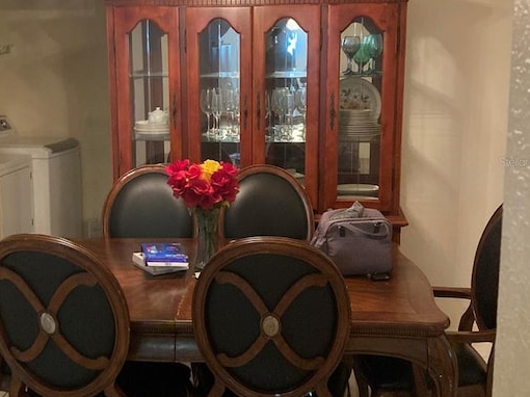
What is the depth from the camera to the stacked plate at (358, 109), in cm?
324.4
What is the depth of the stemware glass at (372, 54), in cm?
318.0
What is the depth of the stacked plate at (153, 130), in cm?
337.1
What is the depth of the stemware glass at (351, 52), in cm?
318.9
